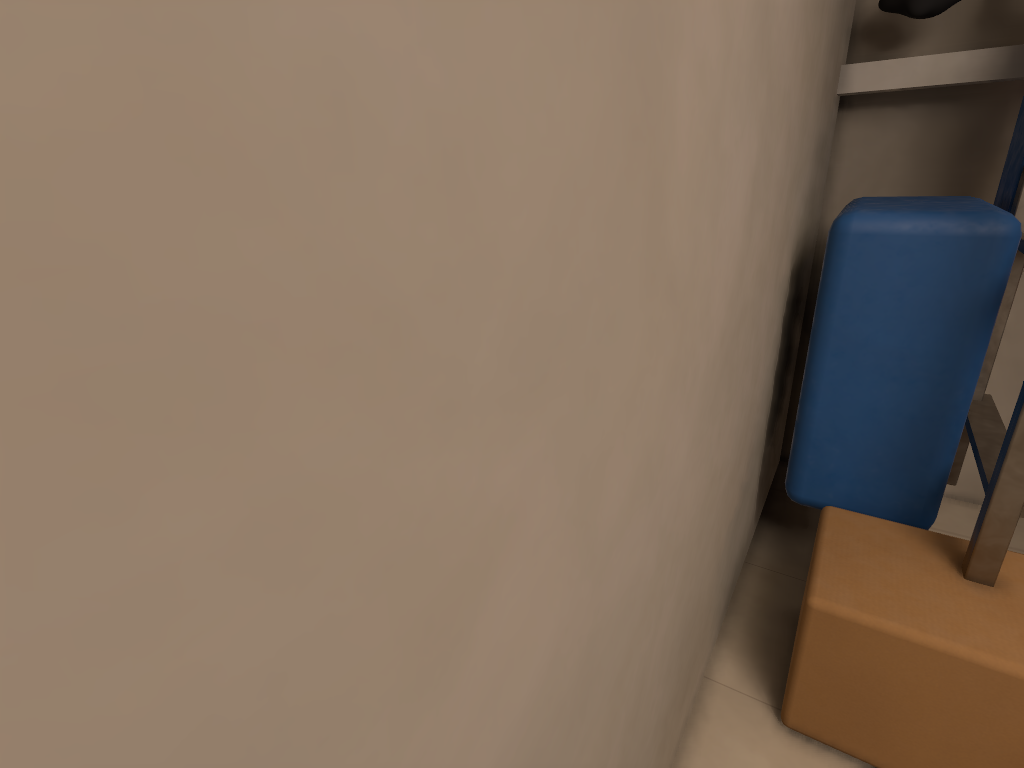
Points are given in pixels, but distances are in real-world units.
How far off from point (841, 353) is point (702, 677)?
877 mm

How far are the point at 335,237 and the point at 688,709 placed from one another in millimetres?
1395

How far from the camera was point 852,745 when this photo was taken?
3.796ft

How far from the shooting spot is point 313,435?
0.682 ft

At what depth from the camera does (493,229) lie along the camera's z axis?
28.4 cm

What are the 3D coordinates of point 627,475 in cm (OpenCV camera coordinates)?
(11.8, 9.3, 55.1)

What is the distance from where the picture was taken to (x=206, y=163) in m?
0.16

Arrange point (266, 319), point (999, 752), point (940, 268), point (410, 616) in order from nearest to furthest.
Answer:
point (266, 319), point (410, 616), point (999, 752), point (940, 268)

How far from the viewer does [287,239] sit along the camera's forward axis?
184 mm

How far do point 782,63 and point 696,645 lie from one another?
1.13 m

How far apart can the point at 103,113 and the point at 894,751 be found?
155.3 cm

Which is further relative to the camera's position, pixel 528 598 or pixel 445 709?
pixel 528 598

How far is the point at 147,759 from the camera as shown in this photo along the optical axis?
6.85 inches

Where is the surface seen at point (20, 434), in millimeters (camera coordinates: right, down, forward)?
(-121, 12, 133)

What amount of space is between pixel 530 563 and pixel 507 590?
3.1 centimetres

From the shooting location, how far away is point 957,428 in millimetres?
1258

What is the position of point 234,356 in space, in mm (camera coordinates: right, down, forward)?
(-90, -9, 176)

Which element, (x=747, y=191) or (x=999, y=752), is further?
(x=999, y=752)

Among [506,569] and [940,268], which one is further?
[940,268]

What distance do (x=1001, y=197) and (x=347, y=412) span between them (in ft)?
6.41

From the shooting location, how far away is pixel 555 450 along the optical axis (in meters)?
0.40

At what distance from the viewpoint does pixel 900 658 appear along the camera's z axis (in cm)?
104.0

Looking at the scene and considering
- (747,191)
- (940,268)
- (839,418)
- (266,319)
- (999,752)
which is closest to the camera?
(266,319)
